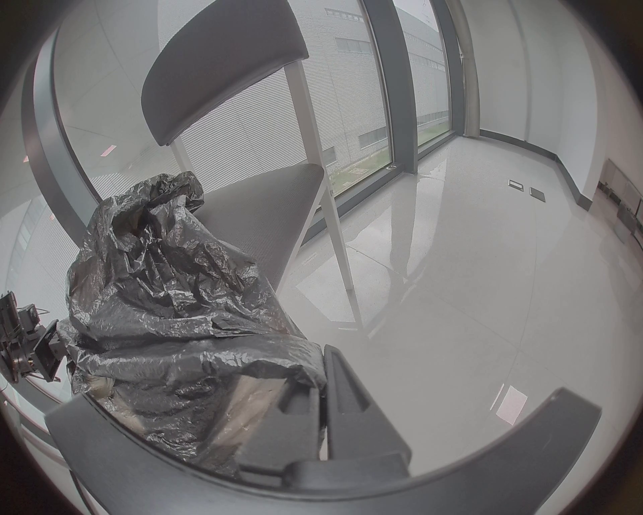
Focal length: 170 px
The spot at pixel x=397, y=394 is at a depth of 34.0 cm.
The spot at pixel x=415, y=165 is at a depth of 101.0 cm.
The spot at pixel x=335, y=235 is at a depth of 40.9 cm.
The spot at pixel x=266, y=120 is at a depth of 53.4 cm.
